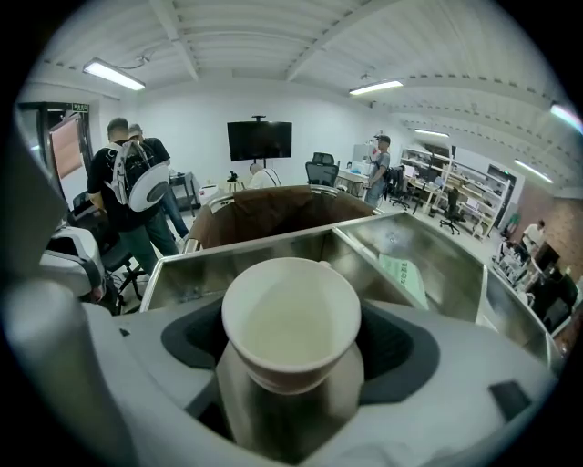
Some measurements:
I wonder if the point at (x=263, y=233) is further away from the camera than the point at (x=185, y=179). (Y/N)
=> N
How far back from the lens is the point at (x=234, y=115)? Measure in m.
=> Approximately 2.08 m.
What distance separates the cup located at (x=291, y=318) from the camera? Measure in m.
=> The cup located at (x=291, y=318) sits about 0.07 m away.
